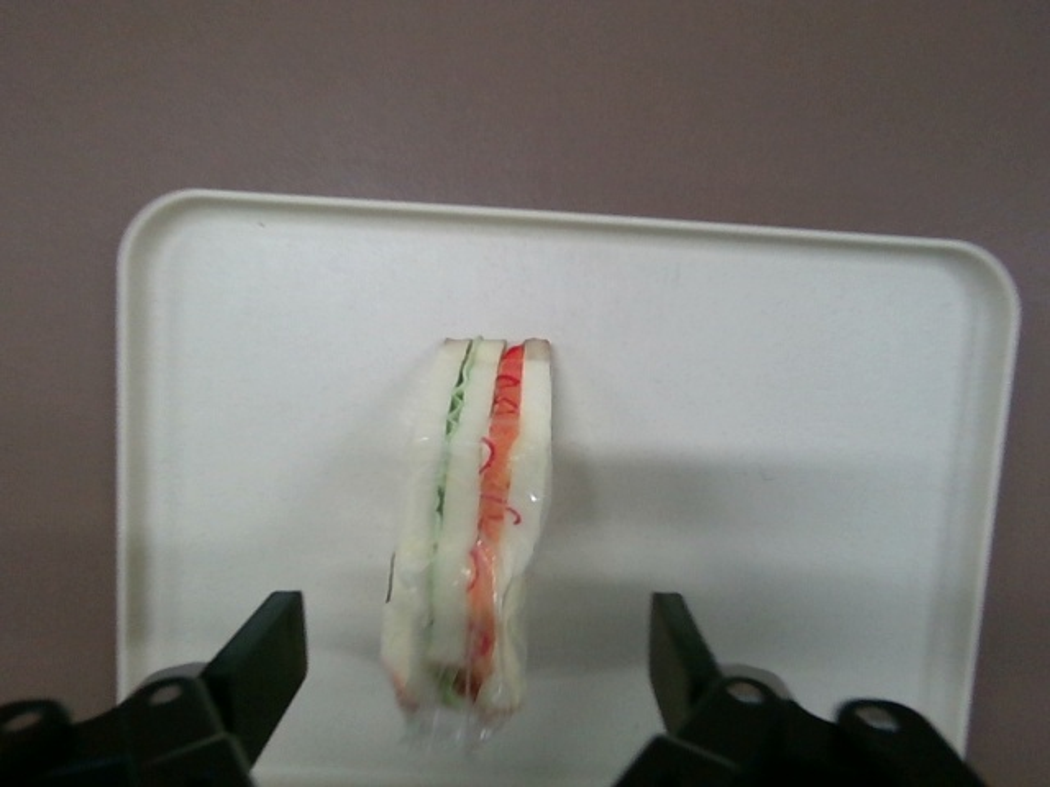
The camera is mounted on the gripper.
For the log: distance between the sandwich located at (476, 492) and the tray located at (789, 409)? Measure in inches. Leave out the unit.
6.1
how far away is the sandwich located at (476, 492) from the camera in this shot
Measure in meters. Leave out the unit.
0.209
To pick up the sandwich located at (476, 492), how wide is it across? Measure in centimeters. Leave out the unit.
4.6
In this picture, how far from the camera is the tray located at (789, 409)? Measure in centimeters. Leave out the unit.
28.2
